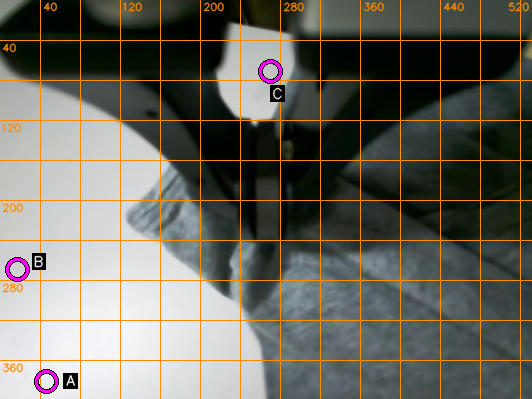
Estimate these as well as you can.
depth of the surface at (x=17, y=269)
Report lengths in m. 0.190
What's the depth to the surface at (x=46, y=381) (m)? 0.156
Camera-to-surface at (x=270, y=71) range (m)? 0.227
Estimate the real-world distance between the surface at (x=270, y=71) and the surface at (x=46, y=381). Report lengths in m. 0.239
